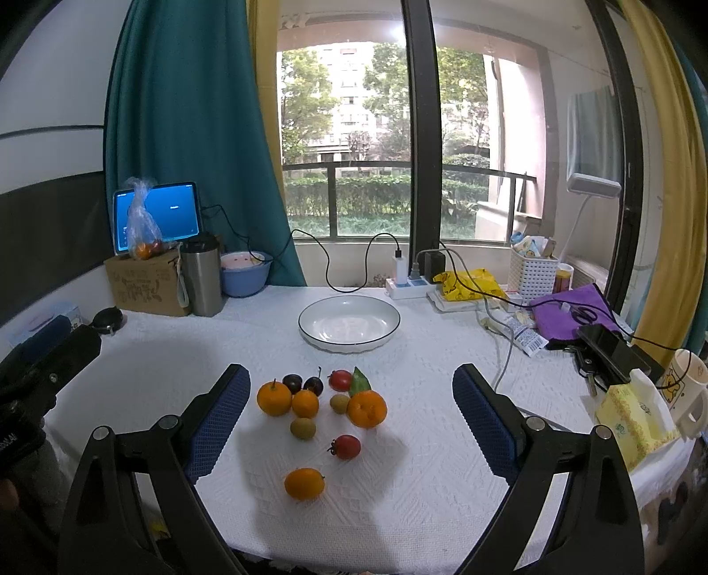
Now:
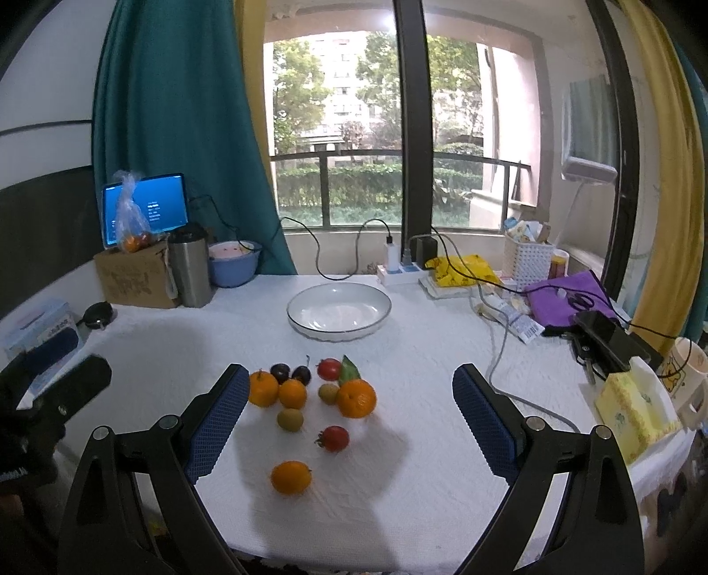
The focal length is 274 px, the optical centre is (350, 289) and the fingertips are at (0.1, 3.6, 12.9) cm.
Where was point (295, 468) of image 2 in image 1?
[308, 475]
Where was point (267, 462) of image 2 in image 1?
[279, 469]
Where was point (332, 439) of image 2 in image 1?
[344, 448]
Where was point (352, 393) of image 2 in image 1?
[363, 404]
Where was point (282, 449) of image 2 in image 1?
[294, 456]
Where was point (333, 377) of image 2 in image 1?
[344, 388]
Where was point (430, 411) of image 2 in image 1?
[433, 417]
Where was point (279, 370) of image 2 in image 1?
[292, 380]
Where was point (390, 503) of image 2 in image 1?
[394, 506]
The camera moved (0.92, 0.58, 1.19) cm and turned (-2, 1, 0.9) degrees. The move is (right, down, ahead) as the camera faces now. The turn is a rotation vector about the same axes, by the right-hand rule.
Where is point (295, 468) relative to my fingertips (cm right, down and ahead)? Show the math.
Same point in image 1: (308, 475)
Lens distortion: too large to triangulate
Estimated depth ≈ 19.8 cm
Right of the camera ≈ -4.8 cm
Down from the camera ≈ 15.7 cm
From the fingertips = (right, down, depth) - fingertips = (-4.8, 15.7, 19.8) - (0.1, 3.6, 12.9) = (-4.9, 12.1, 6.9) cm
Is that point where the fingertips would close? no
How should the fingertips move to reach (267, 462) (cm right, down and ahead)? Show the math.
Same point in image 1: (279, 469)
Lens distortion: too large to triangulate
Estimated depth ≈ 22.5 cm
Right of the camera ≈ -8.3 cm
Down from the camera ≈ 17.4 cm
From the fingertips = (right, down, depth) - fingertips = (-8.3, 17.4, 22.5) - (0.1, 3.6, 12.9) = (-8.4, 13.8, 9.6) cm
Is that point where the fingertips would close? no
